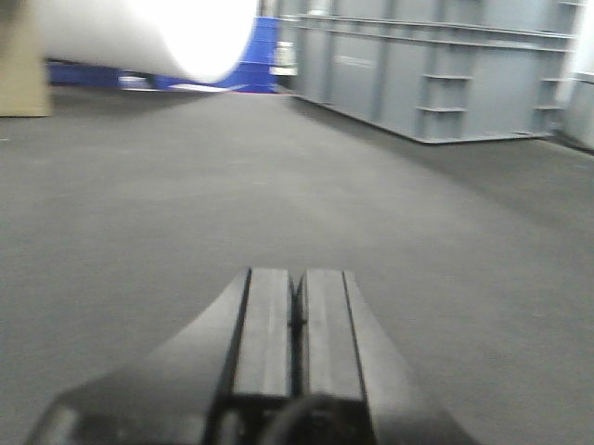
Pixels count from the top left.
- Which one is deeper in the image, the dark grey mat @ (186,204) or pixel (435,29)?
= pixel (435,29)
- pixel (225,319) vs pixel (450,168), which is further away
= pixel (450,168)
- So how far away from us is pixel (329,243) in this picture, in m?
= 0.482
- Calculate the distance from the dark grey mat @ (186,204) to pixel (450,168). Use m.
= 0.462
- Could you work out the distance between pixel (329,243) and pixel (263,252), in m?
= 0.075
